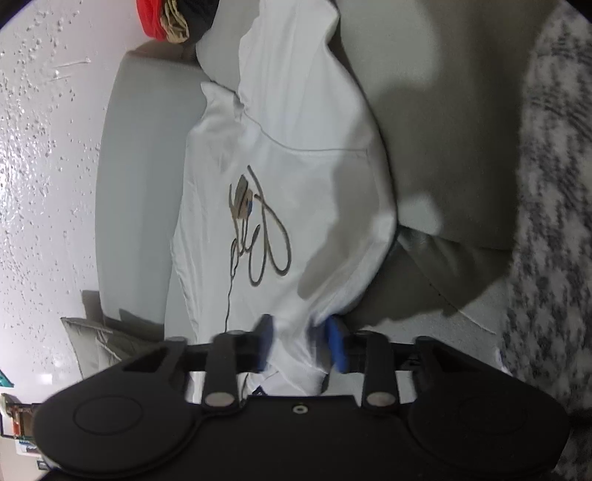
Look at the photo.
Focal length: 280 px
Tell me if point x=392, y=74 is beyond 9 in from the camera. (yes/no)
No
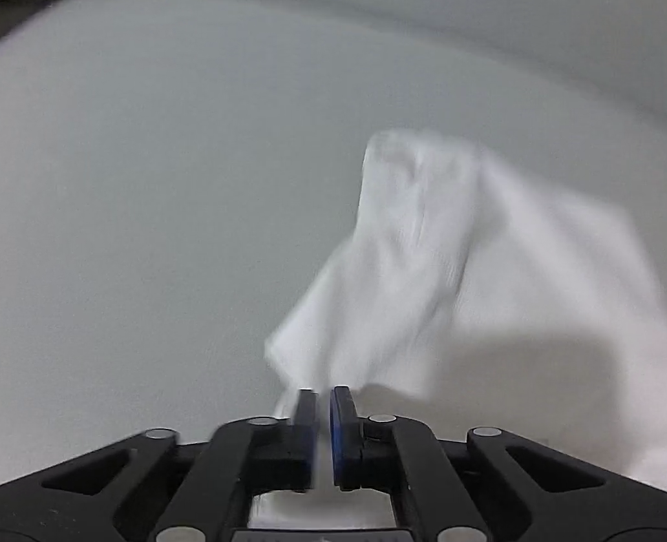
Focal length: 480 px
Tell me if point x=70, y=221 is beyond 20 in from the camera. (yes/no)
No
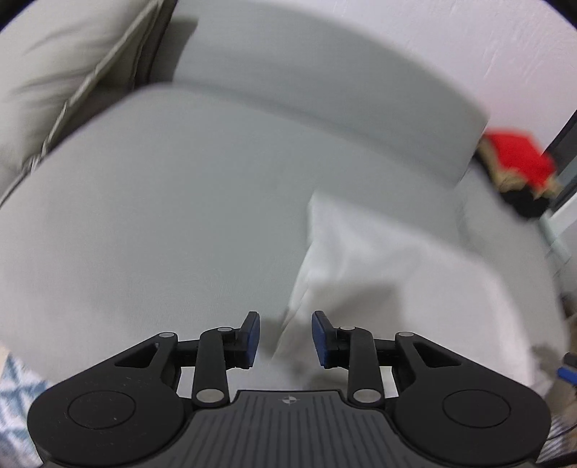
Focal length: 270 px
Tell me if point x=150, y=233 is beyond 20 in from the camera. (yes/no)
No
